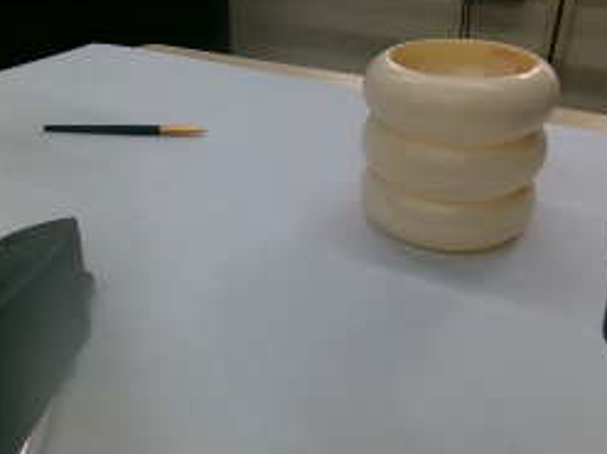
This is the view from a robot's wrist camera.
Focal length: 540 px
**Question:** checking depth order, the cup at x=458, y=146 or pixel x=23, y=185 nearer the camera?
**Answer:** cup at x=458, y=146

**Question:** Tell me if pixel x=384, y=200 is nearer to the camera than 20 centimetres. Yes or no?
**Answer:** no

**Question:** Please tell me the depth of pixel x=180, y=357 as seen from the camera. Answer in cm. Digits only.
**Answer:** 24.0

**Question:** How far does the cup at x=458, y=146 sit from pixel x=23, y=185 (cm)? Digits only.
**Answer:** 30.0

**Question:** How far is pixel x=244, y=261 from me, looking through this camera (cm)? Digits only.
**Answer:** 29.8

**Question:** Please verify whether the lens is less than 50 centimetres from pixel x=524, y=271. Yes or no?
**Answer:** yes

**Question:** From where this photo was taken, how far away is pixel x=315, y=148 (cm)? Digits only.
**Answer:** 42.3

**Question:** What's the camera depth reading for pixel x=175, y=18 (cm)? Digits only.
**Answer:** 134.7

